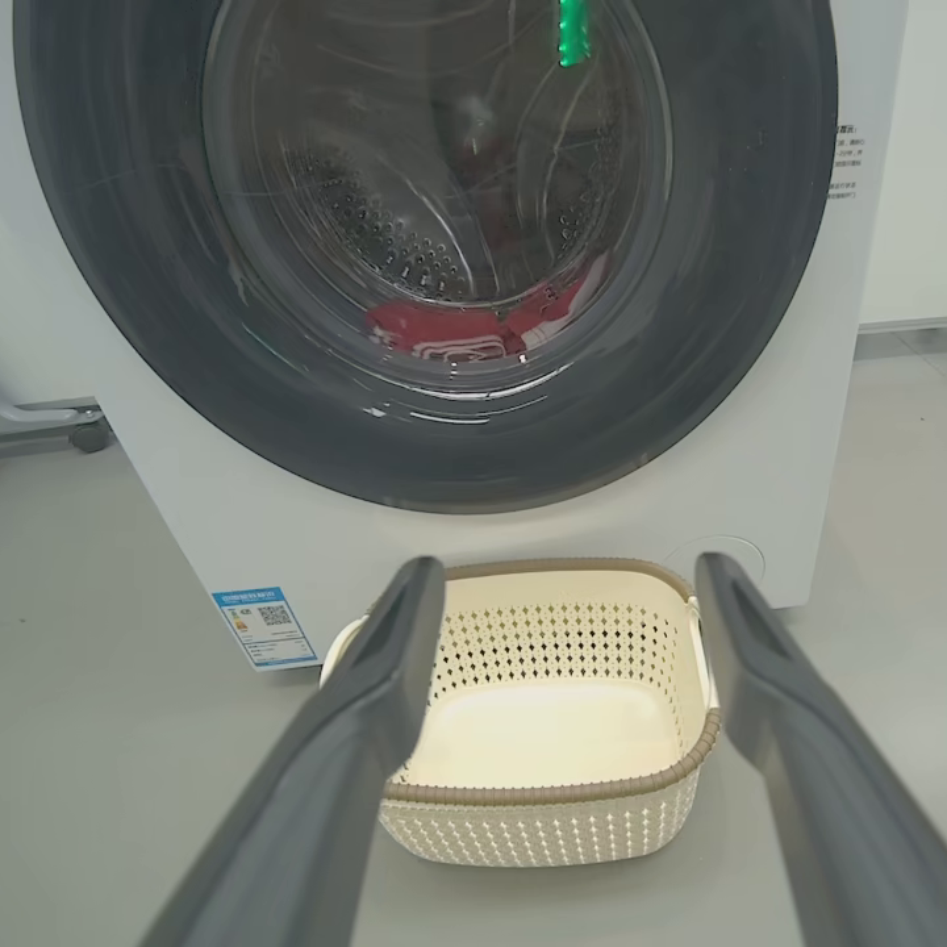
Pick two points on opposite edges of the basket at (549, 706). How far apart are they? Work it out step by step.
Actual span ≈ 24.5 cm
Opposite edges: (549, 560), (549, 866)
Span in the image = 866 - 560 = 306 px
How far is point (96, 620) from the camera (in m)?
0.801
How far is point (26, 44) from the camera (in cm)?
32.4
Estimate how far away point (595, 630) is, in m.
0.614
